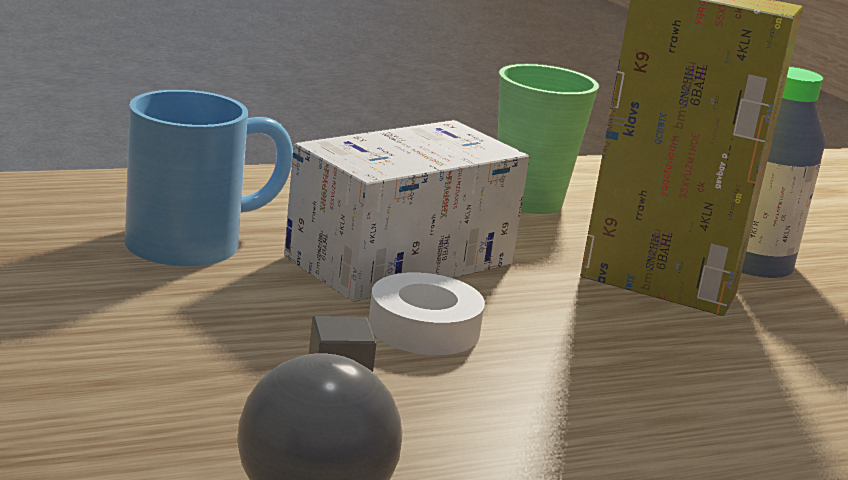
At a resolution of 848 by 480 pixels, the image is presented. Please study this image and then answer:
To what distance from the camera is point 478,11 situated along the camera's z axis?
14.054 ft

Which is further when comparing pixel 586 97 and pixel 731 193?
pixel 586 97

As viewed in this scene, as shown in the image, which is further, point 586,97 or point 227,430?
point 586,97

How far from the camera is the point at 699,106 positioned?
0.744 m

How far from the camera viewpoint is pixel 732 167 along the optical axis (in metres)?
0.747

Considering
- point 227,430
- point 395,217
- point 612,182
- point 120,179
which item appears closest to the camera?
point 227,430

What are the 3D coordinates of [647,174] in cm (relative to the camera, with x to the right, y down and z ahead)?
(12.9, -3.8, 76.8)

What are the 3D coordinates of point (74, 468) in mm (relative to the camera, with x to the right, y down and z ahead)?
(-146, 96, 556)

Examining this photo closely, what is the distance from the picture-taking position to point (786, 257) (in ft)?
2.753

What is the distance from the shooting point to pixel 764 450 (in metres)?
0.640

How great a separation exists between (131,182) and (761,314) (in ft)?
1.229

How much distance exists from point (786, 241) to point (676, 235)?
0.330ft

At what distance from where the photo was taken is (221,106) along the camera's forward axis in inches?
30.54

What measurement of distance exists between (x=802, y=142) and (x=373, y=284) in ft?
0.919

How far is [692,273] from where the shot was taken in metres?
0.777

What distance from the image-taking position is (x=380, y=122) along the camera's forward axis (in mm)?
3093

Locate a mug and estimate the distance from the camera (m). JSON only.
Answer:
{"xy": [193, 175], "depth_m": 0.731}

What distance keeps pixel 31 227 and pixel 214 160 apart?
12.7cm
